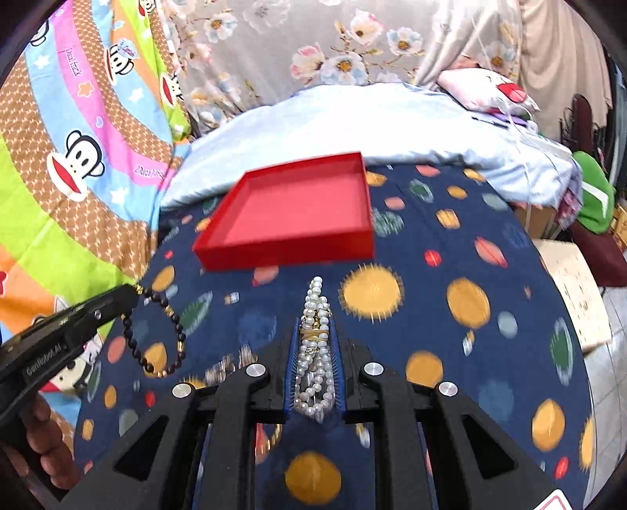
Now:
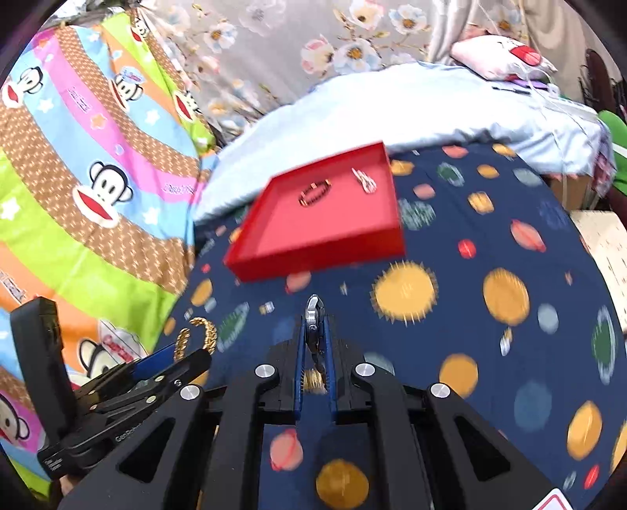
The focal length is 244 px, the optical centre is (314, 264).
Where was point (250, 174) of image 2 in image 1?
[223, 167]
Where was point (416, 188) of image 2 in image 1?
[387, 199]
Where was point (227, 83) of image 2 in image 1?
[214, 75]
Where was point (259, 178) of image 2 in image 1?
[231, 172]
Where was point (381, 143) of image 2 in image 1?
[359, 154]
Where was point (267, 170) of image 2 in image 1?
[241, 165]
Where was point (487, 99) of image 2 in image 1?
[465, 127]
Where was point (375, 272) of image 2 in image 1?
[343, 271]
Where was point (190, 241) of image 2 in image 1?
[154, 226]
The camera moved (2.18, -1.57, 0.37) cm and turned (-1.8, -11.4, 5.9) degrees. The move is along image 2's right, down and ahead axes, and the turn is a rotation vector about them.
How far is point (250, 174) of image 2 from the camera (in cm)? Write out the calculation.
In image 1: (223, 167)
Lens distortion: too large to triangulate
Estimated depth ≈ 58.6 cm
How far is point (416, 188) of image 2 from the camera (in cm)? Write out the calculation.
In image 1: (387, 199)
Lens distortion: too large to triangulate
Estimated depth ≈ 33.5 cm
